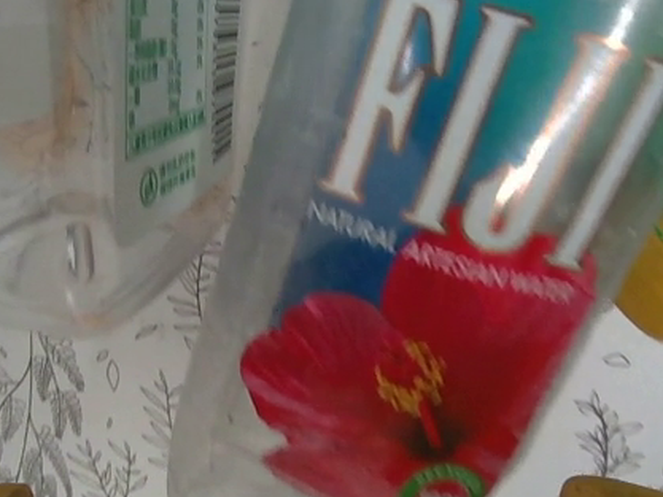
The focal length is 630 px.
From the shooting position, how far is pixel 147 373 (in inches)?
6.26

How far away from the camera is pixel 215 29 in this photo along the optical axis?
114 millimetres

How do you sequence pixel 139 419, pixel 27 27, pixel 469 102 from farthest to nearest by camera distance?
pixel 139 419
pixel 27 27
pixel 469 102

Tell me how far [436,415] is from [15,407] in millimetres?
140

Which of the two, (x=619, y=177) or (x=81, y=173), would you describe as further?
(x=81, y=173)

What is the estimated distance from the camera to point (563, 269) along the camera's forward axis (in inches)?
2.89

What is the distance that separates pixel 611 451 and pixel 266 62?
0.116 metres

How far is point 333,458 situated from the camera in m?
0.086

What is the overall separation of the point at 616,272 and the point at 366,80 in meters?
0.038

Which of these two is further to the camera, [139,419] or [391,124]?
[139,419]

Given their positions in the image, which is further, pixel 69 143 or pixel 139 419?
pixel 139 419

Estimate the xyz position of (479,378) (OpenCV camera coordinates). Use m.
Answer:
(0.018, 0.016, 0.078)

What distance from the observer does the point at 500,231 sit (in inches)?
2.81

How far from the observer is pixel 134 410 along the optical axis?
6.46 inches

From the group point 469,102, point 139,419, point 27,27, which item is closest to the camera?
point 469,102

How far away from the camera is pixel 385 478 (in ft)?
0.280

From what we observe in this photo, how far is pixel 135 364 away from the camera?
15.8 centimetres

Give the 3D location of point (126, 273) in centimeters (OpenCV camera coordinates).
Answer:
(-5.0, 0.6, 14.9)

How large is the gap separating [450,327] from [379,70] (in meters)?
0.031

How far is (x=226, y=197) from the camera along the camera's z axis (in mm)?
138

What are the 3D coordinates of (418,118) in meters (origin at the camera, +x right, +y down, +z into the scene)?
(0.009, -0.014, 0.069)

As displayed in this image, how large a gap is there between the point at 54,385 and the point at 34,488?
0.140ft

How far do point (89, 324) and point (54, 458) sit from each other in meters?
0.050
